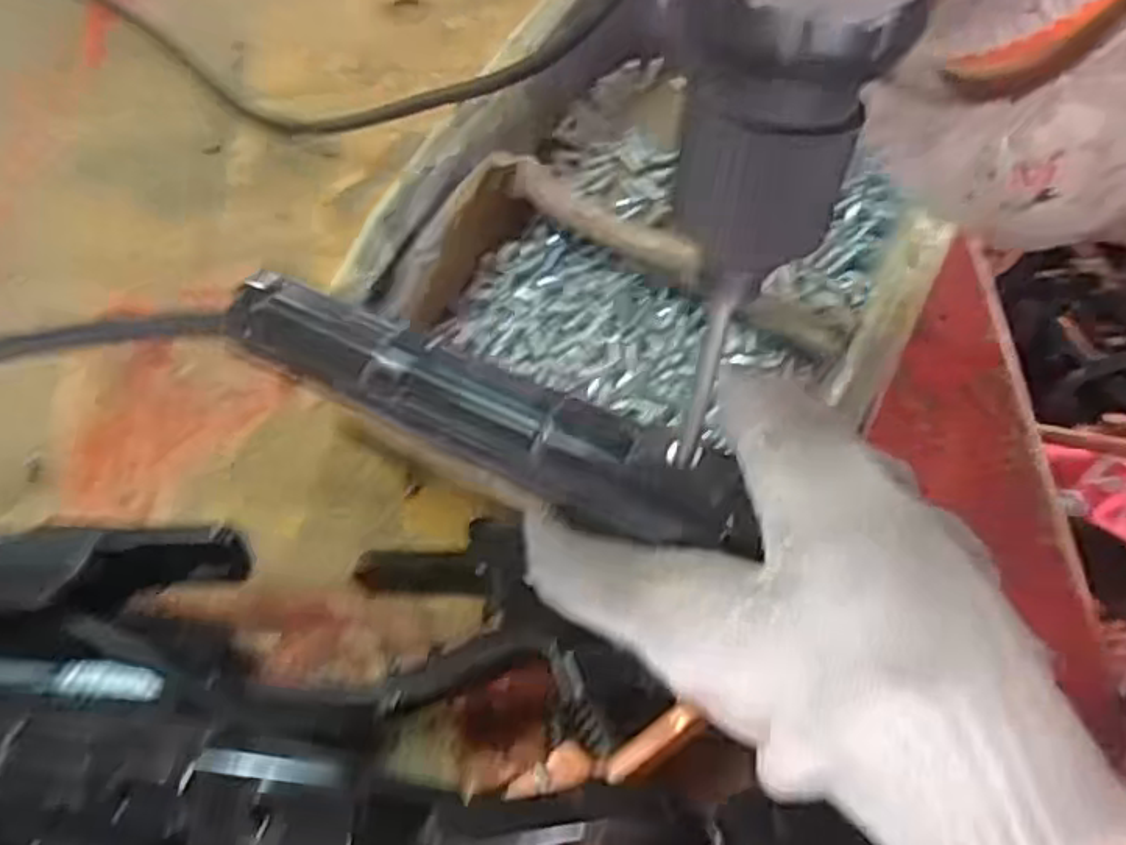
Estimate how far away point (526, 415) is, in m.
0.23
